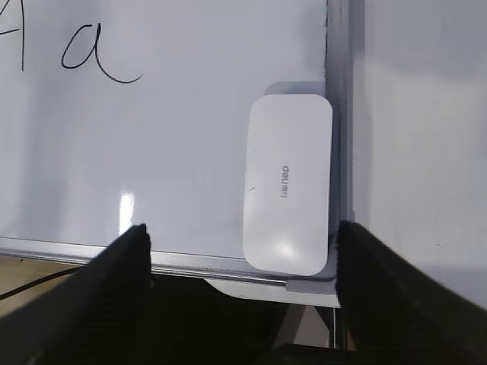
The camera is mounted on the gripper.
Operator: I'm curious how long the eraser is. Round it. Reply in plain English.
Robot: It's 13cm long.
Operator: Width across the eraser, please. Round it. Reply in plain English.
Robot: Around 6cm across.
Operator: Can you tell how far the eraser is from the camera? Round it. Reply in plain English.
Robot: Approximately 27cm.
